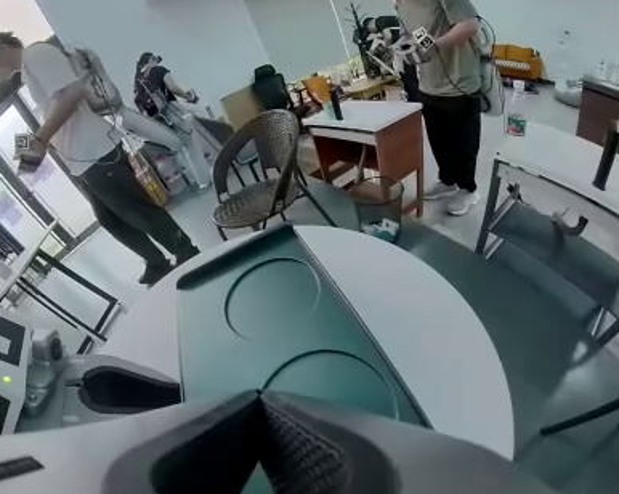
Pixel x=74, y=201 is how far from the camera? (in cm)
265.7 centimetres
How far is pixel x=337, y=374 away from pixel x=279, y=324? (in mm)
58 millimetres
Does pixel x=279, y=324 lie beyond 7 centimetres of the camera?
yes
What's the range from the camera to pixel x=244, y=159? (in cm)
144.1 centimetres
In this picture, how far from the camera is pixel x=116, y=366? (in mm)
147 millimetres
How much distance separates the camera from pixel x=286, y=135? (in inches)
40.7 inches
